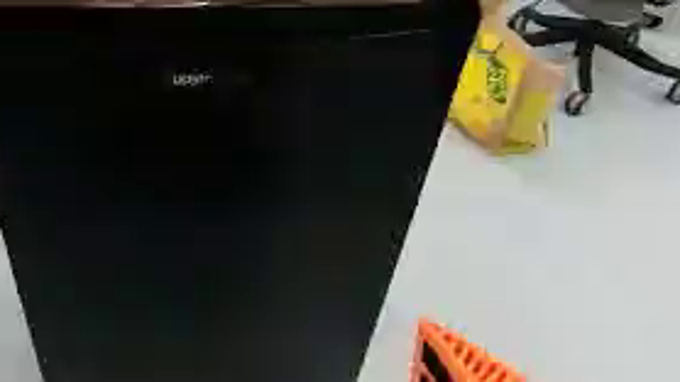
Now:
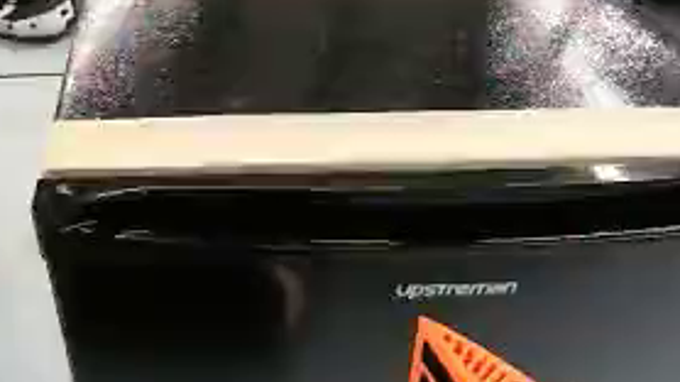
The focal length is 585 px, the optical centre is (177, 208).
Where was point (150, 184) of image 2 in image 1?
[12, 4]
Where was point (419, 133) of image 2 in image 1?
out of view
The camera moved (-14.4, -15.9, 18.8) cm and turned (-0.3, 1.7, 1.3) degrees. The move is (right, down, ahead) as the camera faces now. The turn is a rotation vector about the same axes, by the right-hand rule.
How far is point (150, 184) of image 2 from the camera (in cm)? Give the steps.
Match in image 1: (12, 4)
Lens distortion: small
Without the rotation = (12, 4) rotated by (0.3, -1.7, -1.3) degrees = (-12, 3)
Disparity in y = 3 − 184 = -181 px
Pixels from centre = 3 − 208 = -205 px
Depth = (focal length × move down − pixels from centre × move ahead) ÷ disparity = (585 × (-15.9) − (-205) × 18.8) ÷ (-181) = (-9301.5 − (-3854)) ÷ (-181) = -5447.5 ÷ (-181) = 30.1 cm
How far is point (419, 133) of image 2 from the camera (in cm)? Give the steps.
Match in image 1: out of view, so can't triangulate
Estimated depth ≈ 33.4 cm
